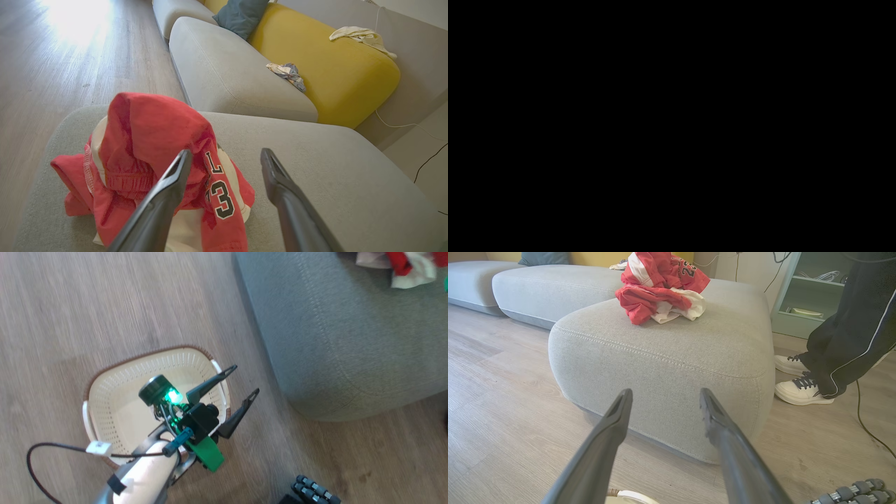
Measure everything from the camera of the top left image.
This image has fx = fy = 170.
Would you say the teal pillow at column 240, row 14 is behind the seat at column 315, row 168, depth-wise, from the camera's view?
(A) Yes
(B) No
(A)
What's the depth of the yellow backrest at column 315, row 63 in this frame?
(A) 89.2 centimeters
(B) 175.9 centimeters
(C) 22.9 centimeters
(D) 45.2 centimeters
(A)
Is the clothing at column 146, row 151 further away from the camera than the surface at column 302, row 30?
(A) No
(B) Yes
(A)
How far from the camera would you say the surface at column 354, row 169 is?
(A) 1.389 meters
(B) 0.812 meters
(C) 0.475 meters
(C)
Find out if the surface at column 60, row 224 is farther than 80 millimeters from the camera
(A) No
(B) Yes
(B)
